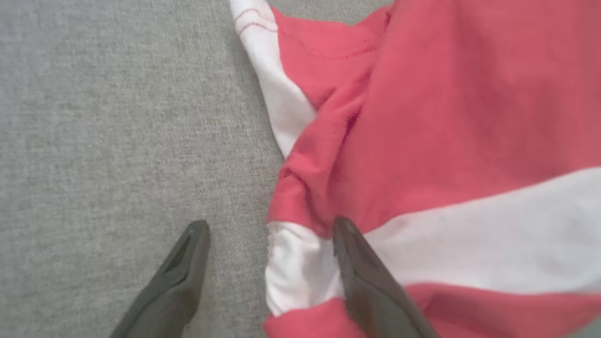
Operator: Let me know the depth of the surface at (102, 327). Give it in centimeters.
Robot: 7.5 cm
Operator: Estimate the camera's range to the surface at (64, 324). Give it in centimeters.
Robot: 7.2 cm
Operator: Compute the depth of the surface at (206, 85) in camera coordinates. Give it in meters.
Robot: 0.119 m
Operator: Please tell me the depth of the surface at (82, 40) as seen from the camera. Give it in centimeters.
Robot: 10.6 cm
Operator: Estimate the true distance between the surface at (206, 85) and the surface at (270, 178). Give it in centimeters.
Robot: 4.3 cm
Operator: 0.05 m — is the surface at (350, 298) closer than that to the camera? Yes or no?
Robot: no
